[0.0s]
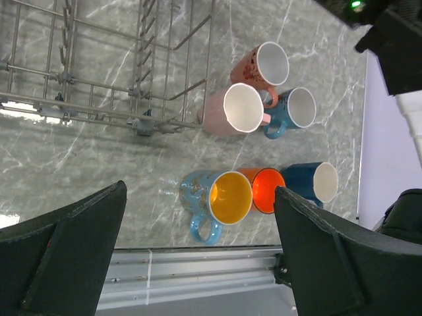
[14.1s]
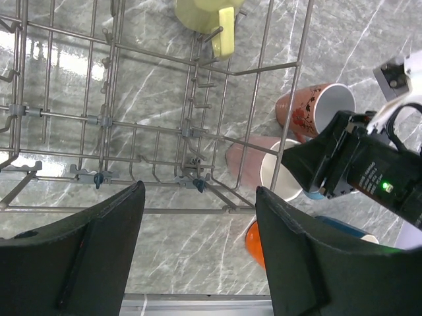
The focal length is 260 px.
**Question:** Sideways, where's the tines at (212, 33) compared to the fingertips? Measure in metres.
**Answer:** right by 0.007

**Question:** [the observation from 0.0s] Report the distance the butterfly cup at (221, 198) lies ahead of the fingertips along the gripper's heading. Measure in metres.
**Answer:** 0.165

